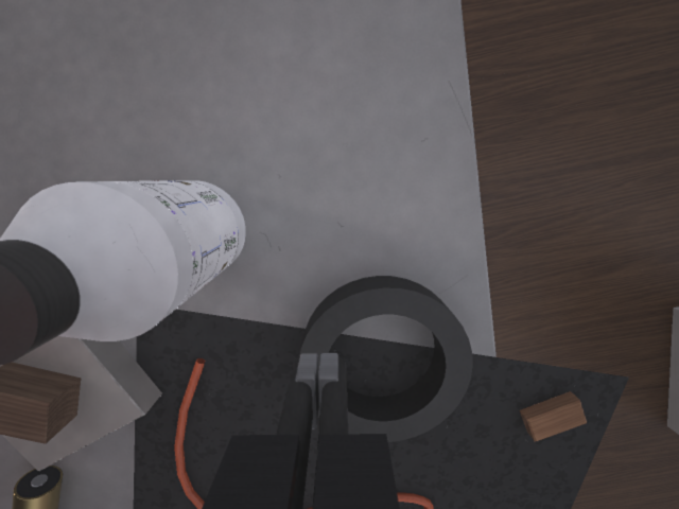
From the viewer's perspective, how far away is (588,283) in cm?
98.4

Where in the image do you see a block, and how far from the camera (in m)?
[36, 402], 0.173 m

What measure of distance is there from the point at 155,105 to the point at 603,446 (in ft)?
5.364

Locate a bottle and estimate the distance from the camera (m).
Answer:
[110, 259], 0.096 m

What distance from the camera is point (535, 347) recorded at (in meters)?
1.036

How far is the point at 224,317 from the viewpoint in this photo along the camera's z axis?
8.33 inches

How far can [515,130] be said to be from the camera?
0.874 m

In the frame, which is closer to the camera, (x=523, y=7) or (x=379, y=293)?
(x=379, y=293)

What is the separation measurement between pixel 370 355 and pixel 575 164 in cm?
100.1

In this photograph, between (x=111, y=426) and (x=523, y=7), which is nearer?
(x=111, y=426)

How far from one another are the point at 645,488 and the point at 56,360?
185.7 centimetres

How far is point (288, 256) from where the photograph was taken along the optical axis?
20.3 centimetres

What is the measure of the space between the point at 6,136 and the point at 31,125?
0.017m

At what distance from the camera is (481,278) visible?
0.208 m

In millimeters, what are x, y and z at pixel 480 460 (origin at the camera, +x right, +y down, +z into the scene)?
(109, 161, 243)

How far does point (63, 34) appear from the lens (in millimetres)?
171

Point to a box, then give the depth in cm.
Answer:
(100, 398), 20.0 cm

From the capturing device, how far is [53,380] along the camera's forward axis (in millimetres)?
188

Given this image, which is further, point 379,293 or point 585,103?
point 585,103

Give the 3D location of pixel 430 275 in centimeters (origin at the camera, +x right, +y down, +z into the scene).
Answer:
(6.0, 1.4, 20.7)

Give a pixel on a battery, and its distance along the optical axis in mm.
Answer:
(38,489), 222 mm
